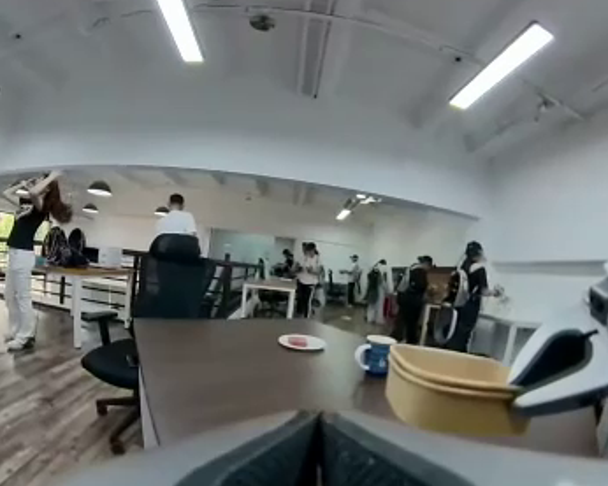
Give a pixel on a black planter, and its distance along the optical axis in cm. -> no black planter in this image
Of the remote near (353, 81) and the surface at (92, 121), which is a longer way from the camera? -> not in this picture
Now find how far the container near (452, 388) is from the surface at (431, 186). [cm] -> 400
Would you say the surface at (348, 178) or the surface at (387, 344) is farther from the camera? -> surface at (348, 178)
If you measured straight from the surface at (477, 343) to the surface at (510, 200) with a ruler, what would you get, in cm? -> 228
